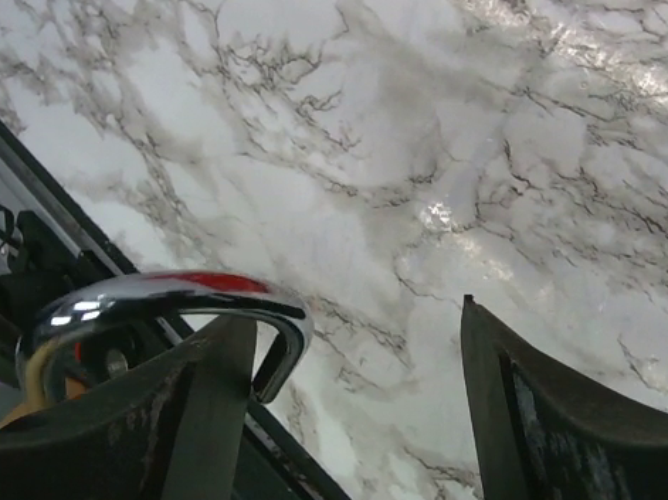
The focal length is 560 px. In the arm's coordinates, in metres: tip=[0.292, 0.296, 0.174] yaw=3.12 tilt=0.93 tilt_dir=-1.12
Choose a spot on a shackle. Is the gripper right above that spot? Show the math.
Shackle: pixel (162, 299)
Going straight down, the gripper lands at: (356, 317)
Offset right in the image ≈ -0.001 m
Offset up in the image ≈ 0.014 m
Image right, in the arm's axes = (cos(yaw), sin(yaw)) = (cos(3.12), sin(3.12)) = (-1.000, 0.022)
Image up, in the arm's axes = (-sin(yaw), cos(yaw)) = (-0.022, -1.000)
Move = offset right · image right + offset up · image up = -0.001 · (-1.000, 0.022) + 0.014 · (-0.022, -1.000) = (0.001, -0.014) m
Goal = tip + move = (0.292, 0.296) + (0.001, -0.014) = (0.293, 0.282) m
Length of the move = √(0.001² + (-0.014)²) = 0.014 m
Lined up (within 0.02 m)? 0.014 < 0.02, so yes
